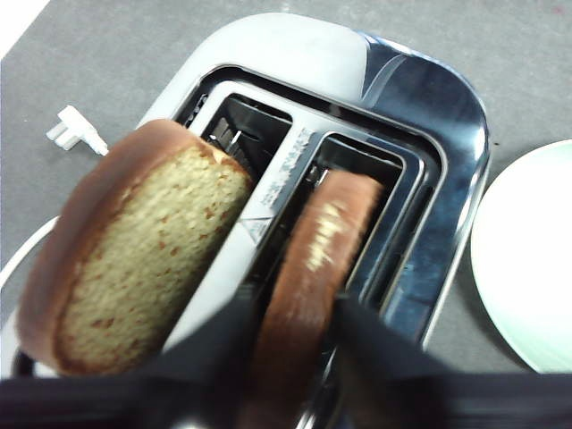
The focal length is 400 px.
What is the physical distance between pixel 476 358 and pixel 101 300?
0.276m

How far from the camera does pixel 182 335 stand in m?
0.166

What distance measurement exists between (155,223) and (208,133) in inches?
2.28

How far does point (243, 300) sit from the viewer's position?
0.116 metres

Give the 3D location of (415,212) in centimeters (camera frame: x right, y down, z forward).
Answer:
(4.9, -0.1, 16.4)

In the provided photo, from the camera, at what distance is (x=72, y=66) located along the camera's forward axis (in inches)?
18.21

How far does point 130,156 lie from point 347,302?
89 millimetres

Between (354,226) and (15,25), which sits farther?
(15,25)

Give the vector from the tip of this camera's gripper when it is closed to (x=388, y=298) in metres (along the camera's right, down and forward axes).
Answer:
(0.036, 0.004, 0.021)

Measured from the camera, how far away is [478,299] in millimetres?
321

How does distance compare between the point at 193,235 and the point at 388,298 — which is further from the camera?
the point at 193,235

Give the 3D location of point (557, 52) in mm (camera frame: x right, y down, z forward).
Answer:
(247, -152, 379)

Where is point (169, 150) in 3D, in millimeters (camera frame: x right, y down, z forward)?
(-45, -24, 148)

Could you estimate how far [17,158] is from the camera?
43.3 centimetres

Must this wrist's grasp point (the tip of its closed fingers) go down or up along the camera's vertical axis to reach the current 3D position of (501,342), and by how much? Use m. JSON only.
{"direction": "down", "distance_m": 0.070}

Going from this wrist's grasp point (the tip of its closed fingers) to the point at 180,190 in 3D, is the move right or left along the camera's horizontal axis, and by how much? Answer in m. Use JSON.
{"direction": "left", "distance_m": 0.043}

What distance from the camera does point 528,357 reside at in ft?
0.992

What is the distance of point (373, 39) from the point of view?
0.633 feet

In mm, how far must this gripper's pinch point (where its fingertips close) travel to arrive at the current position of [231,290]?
42

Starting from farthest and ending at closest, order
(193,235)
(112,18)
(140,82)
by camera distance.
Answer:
(112,18) > (140,82) > (193,235)

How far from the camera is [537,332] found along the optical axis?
305 millimetres

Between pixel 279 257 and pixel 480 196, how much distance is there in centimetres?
8.8

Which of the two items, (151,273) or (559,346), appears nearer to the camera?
(151,273)

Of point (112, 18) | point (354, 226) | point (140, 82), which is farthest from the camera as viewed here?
point (112, 18)

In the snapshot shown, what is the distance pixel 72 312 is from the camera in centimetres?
13.6

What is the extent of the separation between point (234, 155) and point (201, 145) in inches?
1.84

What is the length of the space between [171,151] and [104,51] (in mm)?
392
